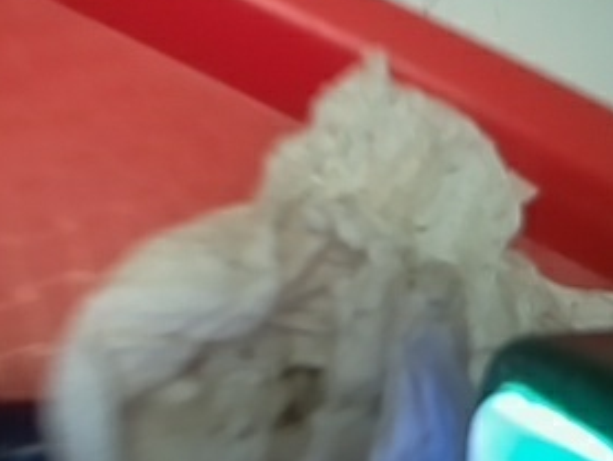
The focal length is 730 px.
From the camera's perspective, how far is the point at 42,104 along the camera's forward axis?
107 millimetres

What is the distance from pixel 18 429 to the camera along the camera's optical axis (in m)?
0.095

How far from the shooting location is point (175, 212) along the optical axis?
4.21 inches

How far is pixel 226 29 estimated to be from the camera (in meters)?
0.106

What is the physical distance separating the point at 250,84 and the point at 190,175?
0.67 inches

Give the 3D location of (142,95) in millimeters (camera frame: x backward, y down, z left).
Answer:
(-110, -21, 25)

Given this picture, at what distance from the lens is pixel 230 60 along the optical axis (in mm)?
109

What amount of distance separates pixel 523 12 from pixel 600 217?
0.138ft

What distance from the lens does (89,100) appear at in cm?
10.8

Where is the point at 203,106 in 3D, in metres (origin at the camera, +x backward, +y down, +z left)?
(-0.112, -0.019, 0.016)

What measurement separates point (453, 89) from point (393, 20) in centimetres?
1.3

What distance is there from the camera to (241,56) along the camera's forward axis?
0.109m

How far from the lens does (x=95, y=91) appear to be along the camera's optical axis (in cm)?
10.9

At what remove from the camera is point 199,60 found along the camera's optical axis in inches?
4.38

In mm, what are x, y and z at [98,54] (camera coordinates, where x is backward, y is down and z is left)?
(-111, -28, 32)
